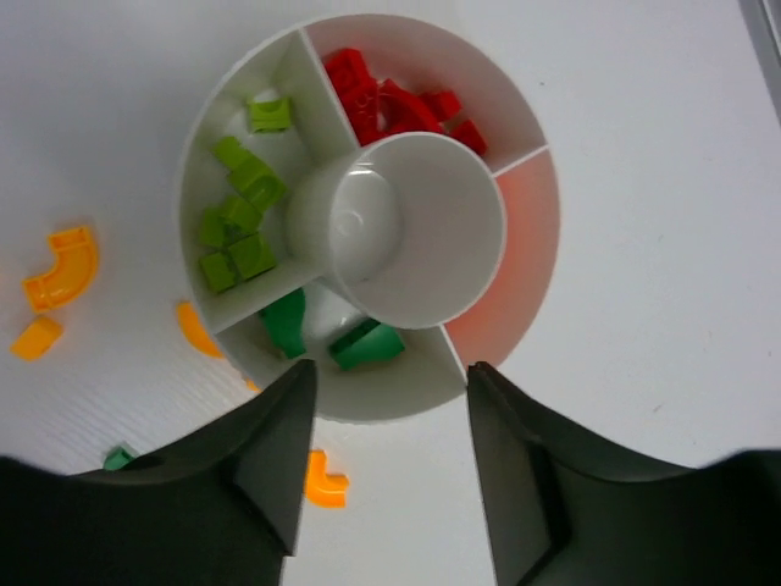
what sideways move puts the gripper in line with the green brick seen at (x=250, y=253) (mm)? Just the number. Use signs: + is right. -62
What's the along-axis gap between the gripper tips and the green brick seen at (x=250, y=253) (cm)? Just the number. 7.3
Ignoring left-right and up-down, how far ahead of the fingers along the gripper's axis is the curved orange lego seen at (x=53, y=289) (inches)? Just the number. 2.5
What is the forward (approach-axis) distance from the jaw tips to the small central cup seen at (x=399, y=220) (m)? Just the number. 0.103
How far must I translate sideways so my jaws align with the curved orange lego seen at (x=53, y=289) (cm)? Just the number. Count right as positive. -15.3
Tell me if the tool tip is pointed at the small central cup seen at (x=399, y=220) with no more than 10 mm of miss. no
